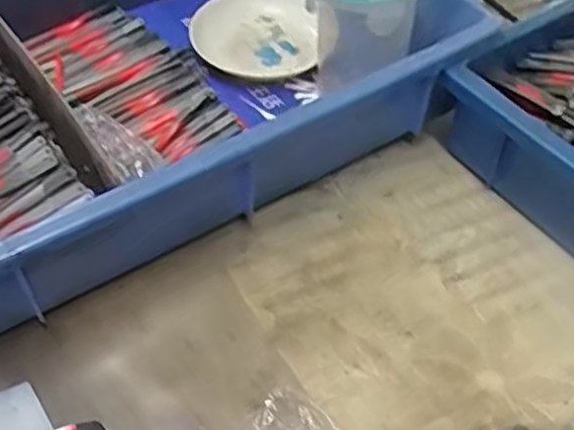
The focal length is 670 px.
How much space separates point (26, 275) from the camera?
0.355 meters

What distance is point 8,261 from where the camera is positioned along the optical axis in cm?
33.8

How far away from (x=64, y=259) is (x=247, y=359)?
0.395 feet

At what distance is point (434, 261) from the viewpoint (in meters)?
0.453

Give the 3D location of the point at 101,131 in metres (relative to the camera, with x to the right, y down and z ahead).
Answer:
(-0.119, -0.051, 0.442)

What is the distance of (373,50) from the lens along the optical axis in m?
0.517

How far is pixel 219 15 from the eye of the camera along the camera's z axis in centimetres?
60.0

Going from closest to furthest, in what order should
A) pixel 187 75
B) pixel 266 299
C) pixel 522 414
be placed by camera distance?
1. pixel 522 414
2. pixel 266 299
3. pixel 187 75

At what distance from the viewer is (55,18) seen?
576mm

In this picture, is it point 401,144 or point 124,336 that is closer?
point 124,336

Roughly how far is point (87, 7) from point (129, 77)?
0.105 metres

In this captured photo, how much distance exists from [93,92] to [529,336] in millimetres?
353

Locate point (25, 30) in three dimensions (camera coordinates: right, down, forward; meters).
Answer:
(-0.211, -0.145, 0.565)

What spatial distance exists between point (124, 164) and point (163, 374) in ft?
0.475

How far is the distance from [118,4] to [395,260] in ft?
1.096

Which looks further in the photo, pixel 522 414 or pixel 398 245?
pixel 398 245

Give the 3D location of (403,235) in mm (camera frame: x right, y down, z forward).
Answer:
(81, 16, 467)

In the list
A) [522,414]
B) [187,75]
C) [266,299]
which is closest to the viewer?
[522,414]

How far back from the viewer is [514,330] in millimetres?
415

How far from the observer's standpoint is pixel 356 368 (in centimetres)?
39.0

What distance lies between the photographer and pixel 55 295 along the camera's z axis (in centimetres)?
39.9

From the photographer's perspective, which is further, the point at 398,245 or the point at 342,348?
the point at 398,245

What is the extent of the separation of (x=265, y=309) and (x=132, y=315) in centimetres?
8.4
